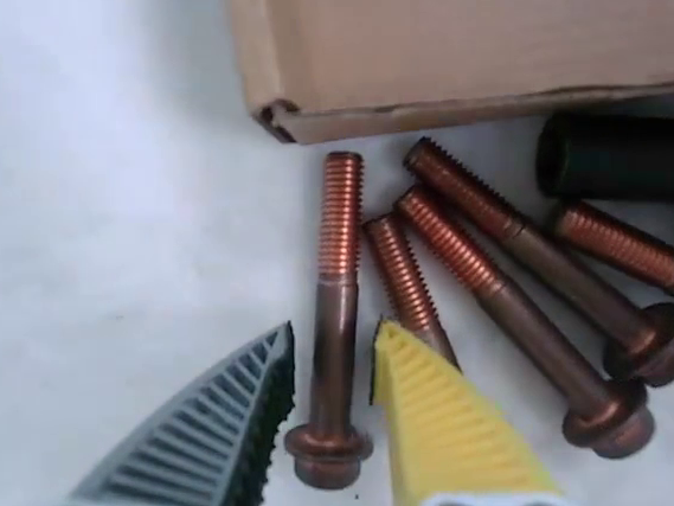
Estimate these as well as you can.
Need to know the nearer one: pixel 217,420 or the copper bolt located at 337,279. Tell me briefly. Going with pixel 217,420.
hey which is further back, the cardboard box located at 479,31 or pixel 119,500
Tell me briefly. The cardboard box located at 479,31 is the farther one.
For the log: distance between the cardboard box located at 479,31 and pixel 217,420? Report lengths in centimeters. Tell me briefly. About 11 centimetres.
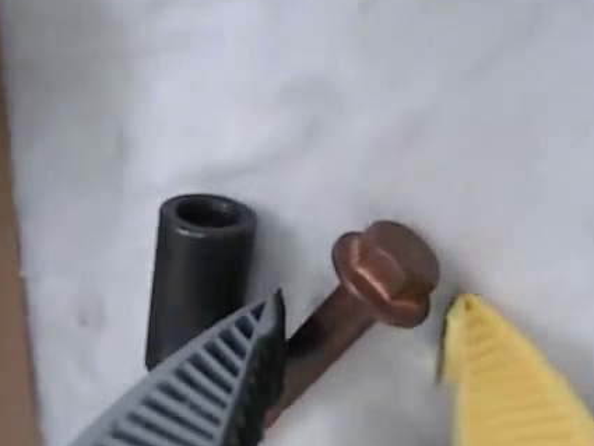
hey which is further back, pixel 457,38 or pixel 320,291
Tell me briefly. Pixel 320,291 is the farther one.
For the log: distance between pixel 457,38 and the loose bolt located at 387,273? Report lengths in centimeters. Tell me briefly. About 5 centimetres.
